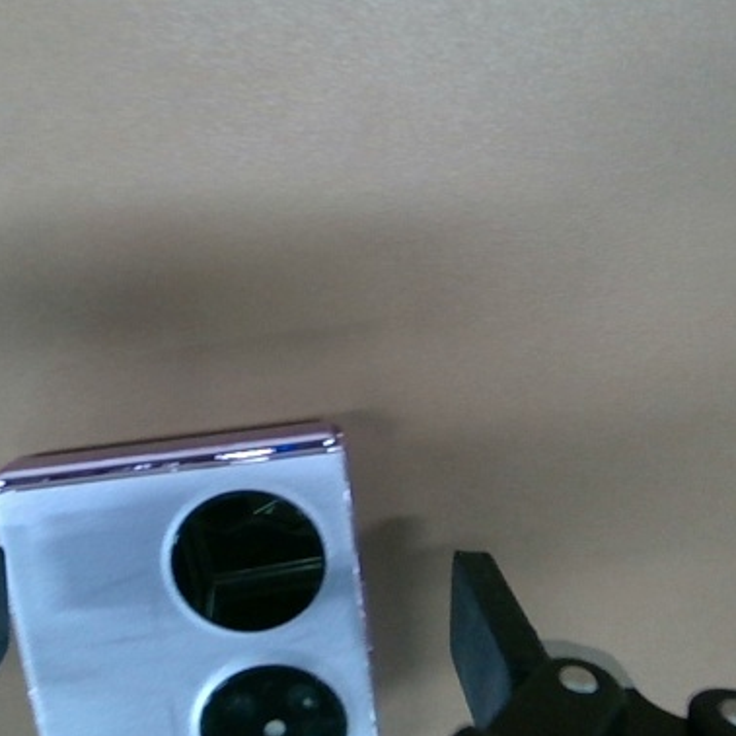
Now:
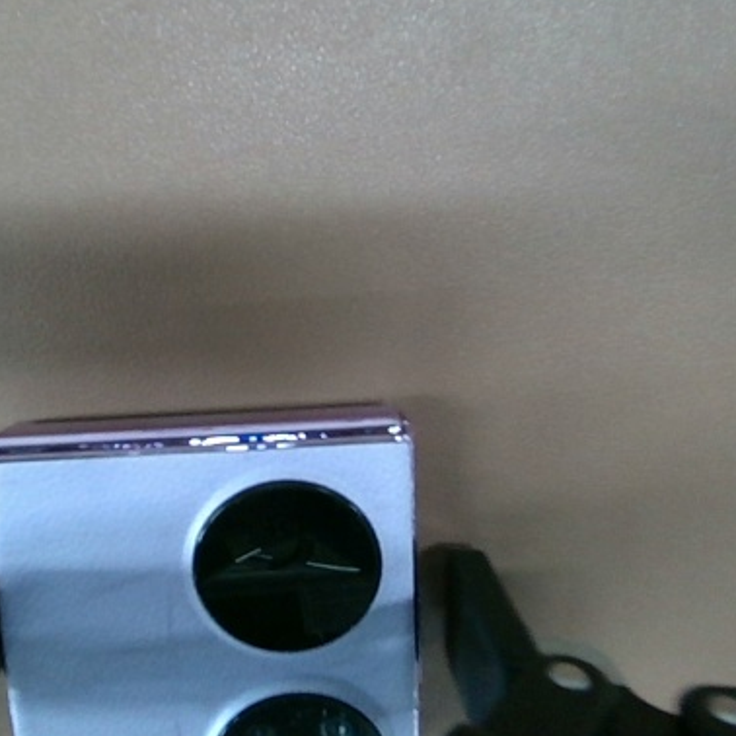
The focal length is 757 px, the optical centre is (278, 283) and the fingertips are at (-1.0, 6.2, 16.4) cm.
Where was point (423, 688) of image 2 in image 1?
[374, 655]
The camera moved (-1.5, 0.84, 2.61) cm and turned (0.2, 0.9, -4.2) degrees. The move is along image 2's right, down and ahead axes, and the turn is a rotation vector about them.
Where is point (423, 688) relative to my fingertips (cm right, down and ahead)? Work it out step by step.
Match in image 1: (374, 655)
Lens distortion: small
With the camera's turn undone = (374, 655) rotated by (-0.2, -0.9, 4.2) degrees = (335, 663)
Disparity in x = 335 - 423 = -88 px
Pixels from centre = 335 - 278 = 57 px
Depth = (focal length * move right - pixels from centre * move ahead) / disparity = (757 * (-1.5) - 57 * 2.61) / (-88) = (-1135.5 - 148.77) / (-88) = -1284.27 / (-88) = 14.6 cm
Right of the camera = (x - centre x) * depth / focal length = (423 - 278) * 14.6 / 757 = 2.8 cm
Down from the camera = (y - centre y) * depth / focal length = (688 - 283) * 14.6 / 757 = 7.8 cm
Offset = (right, down, depth) - fingertips = (2.8, 7.8, 14.6) - (-1.0, 6.2, 16.4) = (3.8, 1.6, -1.8) cm
Between the fingers? maybe
